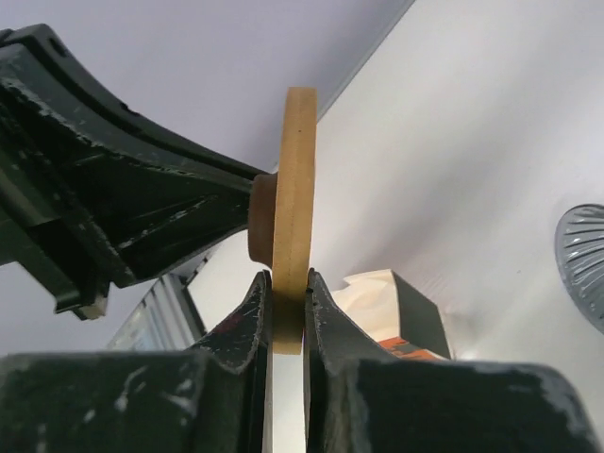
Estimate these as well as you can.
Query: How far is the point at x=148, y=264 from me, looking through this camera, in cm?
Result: 17.0 centimeters
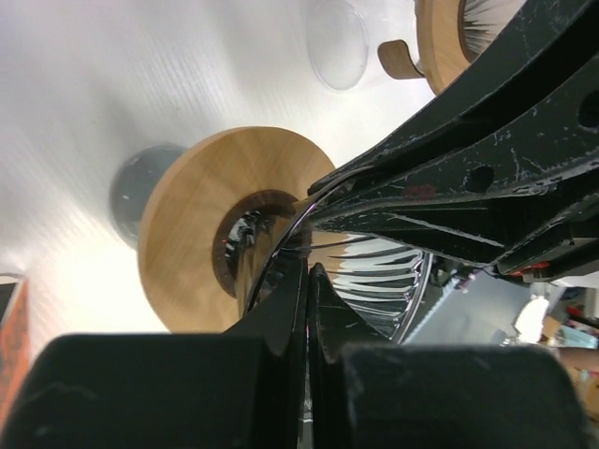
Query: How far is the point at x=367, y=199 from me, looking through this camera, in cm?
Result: 13.6 centimeters
